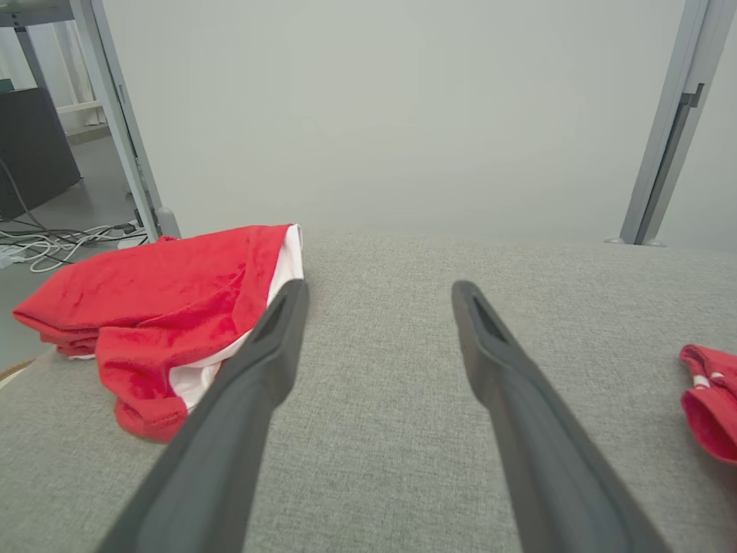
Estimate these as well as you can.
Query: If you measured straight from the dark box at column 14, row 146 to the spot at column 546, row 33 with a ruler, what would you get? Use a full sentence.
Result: Between the dark box at column 14, row 146 and the spot at column 546, row 33, the distance is 73.3 inches.
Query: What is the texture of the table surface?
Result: Finely woven, flecked grey
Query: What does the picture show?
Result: A gripper's two fingers are open above a grey surface with red cloths on either side and a pale panel behind.
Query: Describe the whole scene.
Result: Two dark gripper fingers reach over a grey, fabric-like surface with a folded red cloth with a white underside on the left and part of another red and white cloth at the right edge. A plain pale panel with metal posts stands behind the surface. At the far left, a dark boxy object and tangled cables sit on the floor.
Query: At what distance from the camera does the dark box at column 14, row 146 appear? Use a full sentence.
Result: In camera coordinates, the dark box at column 14, row 146 has a depth of 56.5 inches.
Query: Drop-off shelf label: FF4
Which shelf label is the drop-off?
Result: The drop-off shelf label is FF4.
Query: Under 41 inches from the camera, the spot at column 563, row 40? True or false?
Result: true
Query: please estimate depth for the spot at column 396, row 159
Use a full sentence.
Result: In camera coordinates, the spot at column 396, row 159 has a depth of 26.7 inches.
